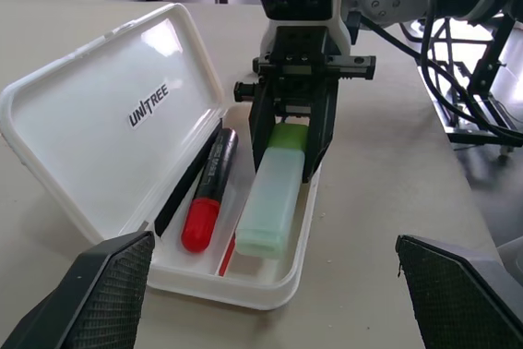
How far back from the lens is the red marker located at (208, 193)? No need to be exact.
0.23 m
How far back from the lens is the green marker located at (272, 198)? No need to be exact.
0.20 m
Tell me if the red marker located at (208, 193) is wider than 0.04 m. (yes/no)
no
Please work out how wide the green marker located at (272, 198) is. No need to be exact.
0.03 m
